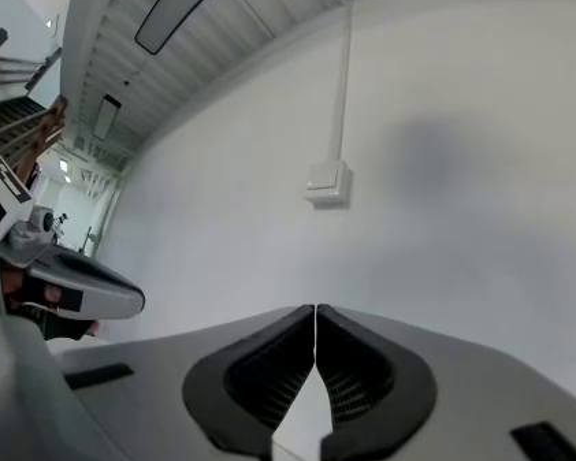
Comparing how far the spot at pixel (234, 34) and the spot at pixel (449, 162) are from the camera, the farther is the spot at pixel (234, 34).
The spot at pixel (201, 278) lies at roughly 647 mm from the camera.
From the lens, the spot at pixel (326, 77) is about 559 mm away.
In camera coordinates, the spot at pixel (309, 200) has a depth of 425 mm.
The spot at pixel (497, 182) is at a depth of 230 mm.
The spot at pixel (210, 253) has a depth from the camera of 650 mm.
